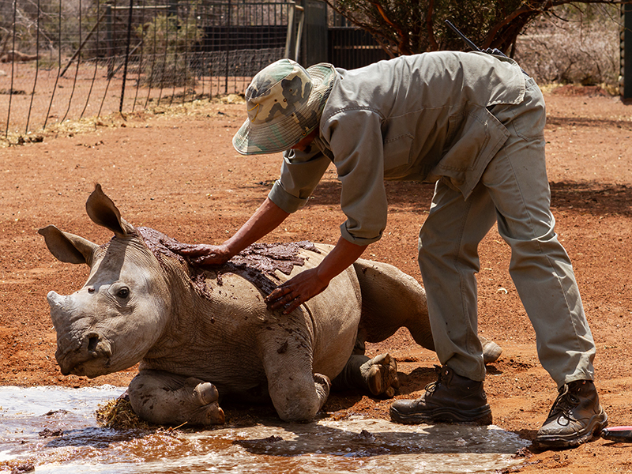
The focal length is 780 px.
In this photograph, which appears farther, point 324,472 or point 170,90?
point 170,90

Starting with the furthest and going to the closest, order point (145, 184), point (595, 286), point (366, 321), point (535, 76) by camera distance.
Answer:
point (535, 76) > point (145, 184) > point (595, 286) > point (366, 321)

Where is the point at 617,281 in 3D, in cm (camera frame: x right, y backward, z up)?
(256, -667, -38)

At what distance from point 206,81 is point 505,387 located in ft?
68.5

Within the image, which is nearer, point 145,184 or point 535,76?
point 145,184

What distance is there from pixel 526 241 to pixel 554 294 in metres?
0.27

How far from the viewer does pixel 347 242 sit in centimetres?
362

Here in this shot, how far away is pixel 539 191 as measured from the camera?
142 inches

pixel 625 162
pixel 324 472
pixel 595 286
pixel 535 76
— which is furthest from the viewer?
pixel 535 76

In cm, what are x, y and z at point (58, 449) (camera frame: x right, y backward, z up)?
(-118, -359, -98)

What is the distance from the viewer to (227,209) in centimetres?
923

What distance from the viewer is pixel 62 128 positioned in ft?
50.7

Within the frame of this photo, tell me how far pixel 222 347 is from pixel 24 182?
25.7 feet

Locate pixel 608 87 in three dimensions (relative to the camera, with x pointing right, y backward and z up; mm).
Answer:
(9671, -25891, 4946)

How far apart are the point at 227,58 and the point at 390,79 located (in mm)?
18196

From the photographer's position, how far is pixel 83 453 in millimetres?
3543

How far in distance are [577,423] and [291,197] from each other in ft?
5.94

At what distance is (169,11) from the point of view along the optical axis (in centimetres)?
2345

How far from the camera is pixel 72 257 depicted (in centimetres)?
395

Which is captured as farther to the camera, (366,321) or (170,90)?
(170,90)

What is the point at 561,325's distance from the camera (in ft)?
11.5

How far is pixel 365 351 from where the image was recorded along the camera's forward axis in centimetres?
538

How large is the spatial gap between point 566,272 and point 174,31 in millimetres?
22798
